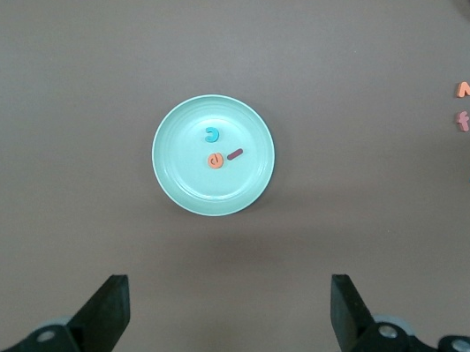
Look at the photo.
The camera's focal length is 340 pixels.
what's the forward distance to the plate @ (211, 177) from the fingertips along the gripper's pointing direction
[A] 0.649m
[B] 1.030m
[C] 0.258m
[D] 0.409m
D
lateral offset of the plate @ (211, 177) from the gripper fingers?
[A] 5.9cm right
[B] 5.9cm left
B
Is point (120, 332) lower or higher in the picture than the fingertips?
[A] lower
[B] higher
A
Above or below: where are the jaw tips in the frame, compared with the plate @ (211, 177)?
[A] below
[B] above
A
